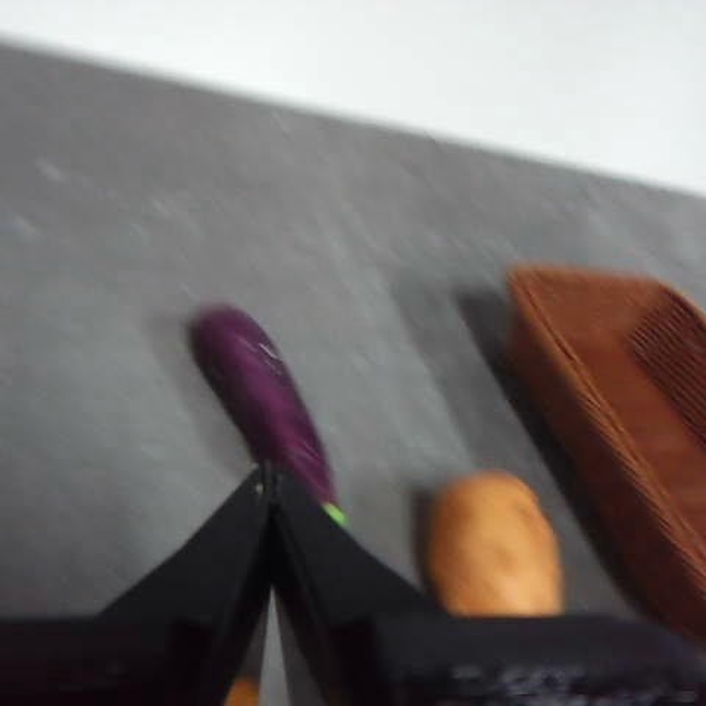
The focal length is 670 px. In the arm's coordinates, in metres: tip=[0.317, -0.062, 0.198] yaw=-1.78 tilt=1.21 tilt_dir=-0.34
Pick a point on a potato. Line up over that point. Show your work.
Potato: at (494, 544)
Where the gripper would land: below the image
Error right in the image ≈ 0.161 m
Error up in the image ≈ 0.097 m
Image right, in the arm's axes = (cos(yaw), sin(yaw)) = (cos(-1.78), sin(-1.78)) = (-0.208, -0.978)
Image up, in the arm's axes = (-sin(yaw), cos(yaw)) = (0.978, -0.208)
Move = error right × image right + error up × image up = 0.161 × (-0.208, -0.978) + 0.097 × (0.978, -0.208) = (0.061, -0.178) m
New position = tip + move = (0.317, -0.062) + (0.061, -0.178) = (0.378, -0.240) m
Distance to move = √(0.061² + (-0.178)²) = 0.188 m
Already lined up (within 0.02 m)? 0.188 ≥ 0.02, so no
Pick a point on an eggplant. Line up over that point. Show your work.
Eggplant: at (261, 402)
Where the gripper would land: below the image
Error right in the image ≈ 0.047 m
Error up in the image ≈ 0.172 m
Image right, in the arm's axes = (cos(yaw), sin(yaw)) = (cos(-1.78), sin(-1.78)) = (-0.208, -0.978)
Image up, in the arm's axes = (-sin(yaw), cos(yaw)) = (0.978, -0.208)
Move = error right × image right + error up × image up = 0.047 × (-0.208, -0.978) + 0.172 × (0.978, -0.208) = (0.158, -0.082) m
New position = tip + move = (0.317, -0.062) + (0.158, -0.082) = (0.475, -0.144) m
Distance to move = √(0.158² + (-0.082)²) = 0.178 m
Already lined up (within 0.02 m)? 0.178 ≥ 0.02, so no
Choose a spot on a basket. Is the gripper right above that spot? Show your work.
Basket: at (612, 428)
Where the gripper would land: below the image
Error right in the image ≈ 0.267 m
Error up in the image ≈ 0.194 m
Image right, in the arm's axes = (cos(yaw), sin(yaw)) = (cos(-1.78), sin(-1.78)) = (-0.208, -0.978)
Image up, in the arm's axes = (-sin(yaw), cos(yaw)) = (0.978, -0.208)
Move = error right × image right + error up × image up = 0.267 × (-0.208, -0.978) + 0.194 × (0.978, -0.208) = (0.134, -0.301) m
New position = tip + move = (0.317, -0.062) + (0.134, -0.301) = (0.451, -0.363) m
Distance to move = √(0.134² + (-0.301)²) = 0.329 m
Lined up (within 0.02 m)? 0.329 ≥ 0.02, so no
